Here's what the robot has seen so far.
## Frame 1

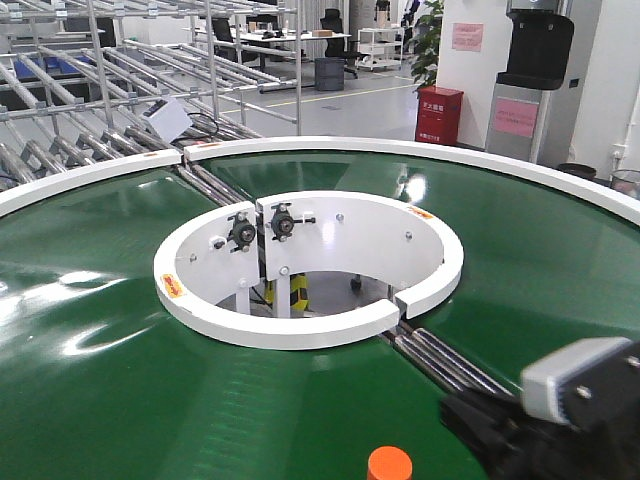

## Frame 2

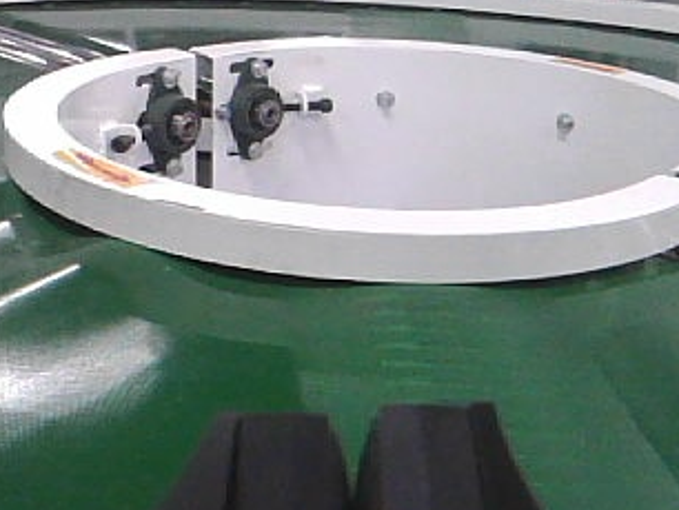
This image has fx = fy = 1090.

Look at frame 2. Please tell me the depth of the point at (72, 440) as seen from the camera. 45.3 cm
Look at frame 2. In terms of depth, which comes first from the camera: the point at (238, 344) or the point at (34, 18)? the point at (238, 344)
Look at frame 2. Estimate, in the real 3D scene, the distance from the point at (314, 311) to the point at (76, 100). 39.0 cm
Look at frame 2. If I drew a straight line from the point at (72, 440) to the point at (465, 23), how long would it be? 116.0 cm
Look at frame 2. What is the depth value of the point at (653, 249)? 66.8 cm
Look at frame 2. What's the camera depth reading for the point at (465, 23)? 150.5 cm
